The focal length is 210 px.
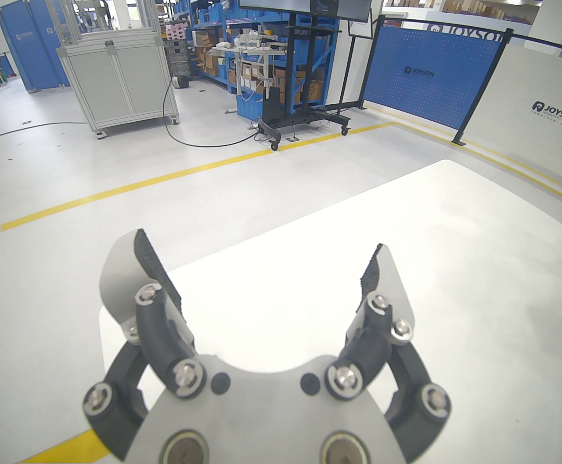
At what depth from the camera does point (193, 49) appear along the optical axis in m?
4.265

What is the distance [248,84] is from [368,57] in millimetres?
1784

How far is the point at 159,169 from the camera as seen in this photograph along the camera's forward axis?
177.3 centimetres

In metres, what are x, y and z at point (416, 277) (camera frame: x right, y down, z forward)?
(0.247, 0.069, 0.343)

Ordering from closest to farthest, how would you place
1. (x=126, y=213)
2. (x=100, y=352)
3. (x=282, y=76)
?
(x=100, y=352)
(x=126, y=213)
(x=282, y=76)

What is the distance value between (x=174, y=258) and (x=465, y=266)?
1153 millimetres

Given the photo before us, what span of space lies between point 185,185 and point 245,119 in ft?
5.397

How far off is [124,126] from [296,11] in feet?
7.369

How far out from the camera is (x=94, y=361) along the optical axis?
2.504ft

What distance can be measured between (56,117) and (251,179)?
337.4cm

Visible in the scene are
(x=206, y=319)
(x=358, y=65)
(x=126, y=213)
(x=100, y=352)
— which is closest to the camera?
(x=206, y=319)

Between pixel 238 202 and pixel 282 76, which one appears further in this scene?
pixel 282 76

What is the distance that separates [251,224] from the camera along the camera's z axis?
4.353ft

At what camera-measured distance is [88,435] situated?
0.621 meters

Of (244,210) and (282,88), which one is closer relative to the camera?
(244,210)

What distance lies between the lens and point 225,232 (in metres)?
1.271

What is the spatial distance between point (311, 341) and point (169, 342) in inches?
9.35

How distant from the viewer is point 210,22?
3.383 metres

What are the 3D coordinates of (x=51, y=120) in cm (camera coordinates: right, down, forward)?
(-304.2, -161.7, 266.8)

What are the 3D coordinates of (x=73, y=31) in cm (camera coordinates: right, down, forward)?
(-172.8, -182.0, 160.2)

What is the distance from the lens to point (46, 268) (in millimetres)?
1046

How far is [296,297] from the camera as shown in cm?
30.8

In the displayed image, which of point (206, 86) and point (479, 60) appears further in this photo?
point (206, 86)
